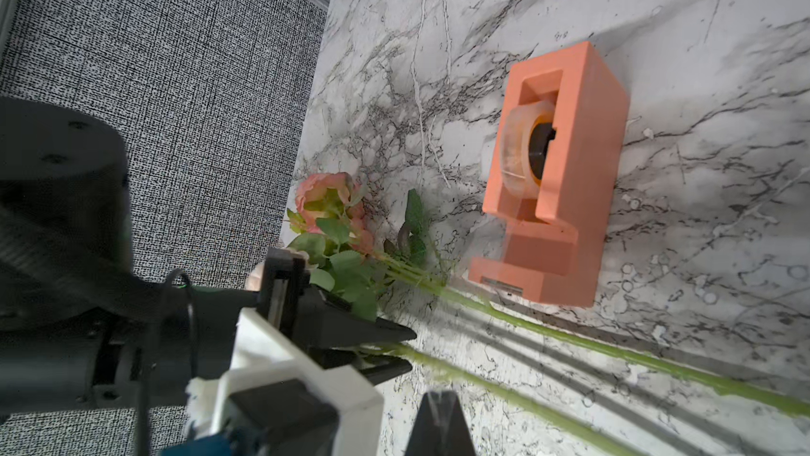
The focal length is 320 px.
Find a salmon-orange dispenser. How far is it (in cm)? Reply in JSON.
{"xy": [566, 100], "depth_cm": 15.1}
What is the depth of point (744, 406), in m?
0.131
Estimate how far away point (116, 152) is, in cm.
11.9
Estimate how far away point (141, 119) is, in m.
0.536
